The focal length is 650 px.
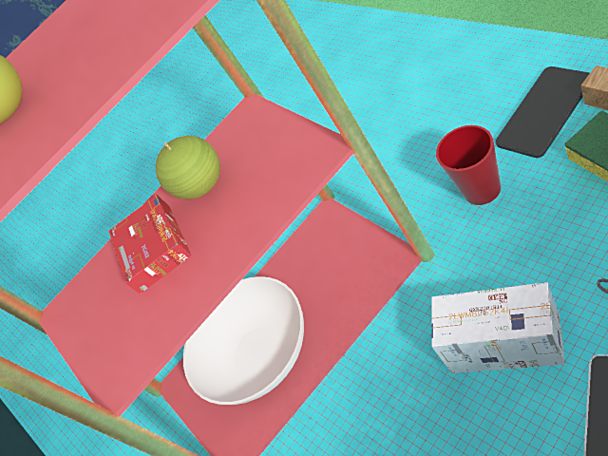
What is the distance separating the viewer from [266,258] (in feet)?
3.094

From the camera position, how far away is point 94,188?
48.99 inches

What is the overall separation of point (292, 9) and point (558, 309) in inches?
32.57

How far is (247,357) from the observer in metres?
0.848

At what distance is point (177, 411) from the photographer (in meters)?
0.857

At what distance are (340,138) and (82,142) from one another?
0.848 meters

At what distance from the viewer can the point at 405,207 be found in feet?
2.418

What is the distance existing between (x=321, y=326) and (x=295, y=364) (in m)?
0.057

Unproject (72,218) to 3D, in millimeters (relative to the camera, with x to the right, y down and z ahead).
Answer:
(-428, -18, 1223)

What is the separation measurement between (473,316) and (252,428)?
308 mm

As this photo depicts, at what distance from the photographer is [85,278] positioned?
736 mm

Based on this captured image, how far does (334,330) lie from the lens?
81.4 cm

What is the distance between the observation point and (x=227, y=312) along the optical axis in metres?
0.881

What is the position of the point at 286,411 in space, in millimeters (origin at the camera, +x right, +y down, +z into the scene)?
(-21, 220, 782)

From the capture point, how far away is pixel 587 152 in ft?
2.492

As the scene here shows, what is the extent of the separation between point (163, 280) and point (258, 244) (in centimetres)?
11.2

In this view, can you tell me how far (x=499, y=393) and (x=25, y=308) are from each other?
1.693 ft

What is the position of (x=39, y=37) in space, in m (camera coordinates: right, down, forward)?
(-0.240, -0.173, 0.601)
